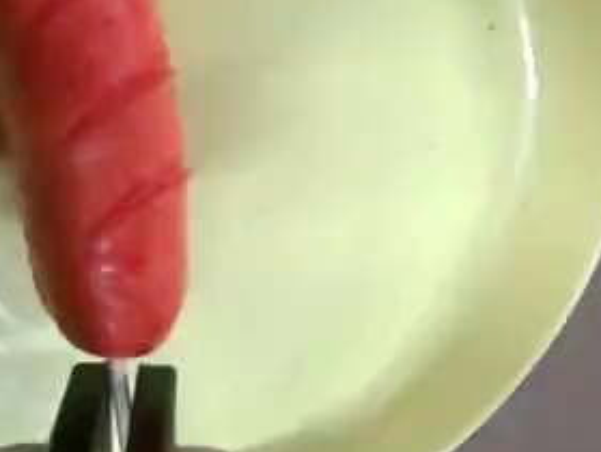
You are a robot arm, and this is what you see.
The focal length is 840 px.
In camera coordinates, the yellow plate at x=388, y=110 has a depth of 16.9 centimetres.
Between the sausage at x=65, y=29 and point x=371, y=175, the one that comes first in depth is the sausage at x=65, y=29.
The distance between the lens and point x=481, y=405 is 19.9 centimetres.
